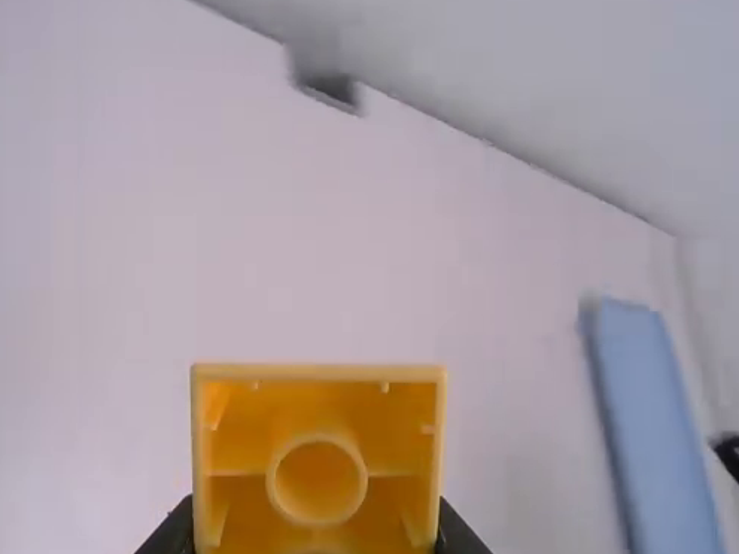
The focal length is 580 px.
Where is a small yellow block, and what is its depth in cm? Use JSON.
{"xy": [316, 459], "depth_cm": 8.1}
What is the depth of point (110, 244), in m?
0.255
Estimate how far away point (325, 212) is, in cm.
36.1
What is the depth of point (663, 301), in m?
0.832
